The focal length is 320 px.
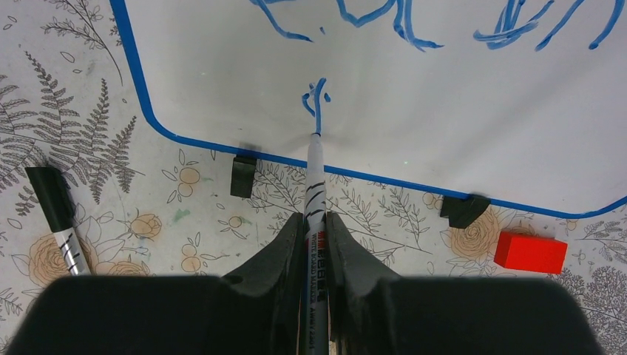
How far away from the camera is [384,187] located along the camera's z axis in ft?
0.76

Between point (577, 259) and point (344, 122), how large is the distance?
0.24 m

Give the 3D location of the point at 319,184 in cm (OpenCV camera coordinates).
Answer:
(0.2, 0.2, 15.1)

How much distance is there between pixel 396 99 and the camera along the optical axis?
156 millimetres

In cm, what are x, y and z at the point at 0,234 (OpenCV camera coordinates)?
(-19.8, 3.3, 19.8)

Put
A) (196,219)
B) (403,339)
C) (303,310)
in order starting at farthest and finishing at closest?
(196,219), (303,310), (403,339)

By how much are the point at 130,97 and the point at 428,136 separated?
0.596ft

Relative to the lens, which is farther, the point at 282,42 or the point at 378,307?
the point at 282,42

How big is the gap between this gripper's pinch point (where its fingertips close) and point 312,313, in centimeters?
5.1

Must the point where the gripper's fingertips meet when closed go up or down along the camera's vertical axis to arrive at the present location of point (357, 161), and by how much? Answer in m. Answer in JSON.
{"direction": "up", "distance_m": 0.030}

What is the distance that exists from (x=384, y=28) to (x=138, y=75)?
0.382 ft

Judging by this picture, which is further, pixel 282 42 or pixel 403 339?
pixel 282 42

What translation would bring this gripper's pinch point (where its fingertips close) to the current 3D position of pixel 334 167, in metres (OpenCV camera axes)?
(0.012, -0.027, 0.053)

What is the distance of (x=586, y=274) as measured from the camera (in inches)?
10.51

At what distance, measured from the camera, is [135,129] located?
0.662 ft

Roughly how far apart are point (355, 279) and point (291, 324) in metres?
0.02

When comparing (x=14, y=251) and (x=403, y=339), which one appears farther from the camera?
(x=14, y=251)

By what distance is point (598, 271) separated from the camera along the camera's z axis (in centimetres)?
26.8

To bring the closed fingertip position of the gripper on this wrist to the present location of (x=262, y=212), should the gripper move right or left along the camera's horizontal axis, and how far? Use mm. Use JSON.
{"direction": "left", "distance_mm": 37}

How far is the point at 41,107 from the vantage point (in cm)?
19.2

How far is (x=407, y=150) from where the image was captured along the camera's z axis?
185 mm

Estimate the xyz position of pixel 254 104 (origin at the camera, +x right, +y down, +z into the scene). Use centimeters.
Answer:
(-3.2, -3.9, 16.4)

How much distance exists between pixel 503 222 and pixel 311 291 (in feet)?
0.67

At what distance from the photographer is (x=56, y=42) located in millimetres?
189

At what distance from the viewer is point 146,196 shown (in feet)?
0.68

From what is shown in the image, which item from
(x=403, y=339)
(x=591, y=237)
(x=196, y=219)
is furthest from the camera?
(x=591, y=237)

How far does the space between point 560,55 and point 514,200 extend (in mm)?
113
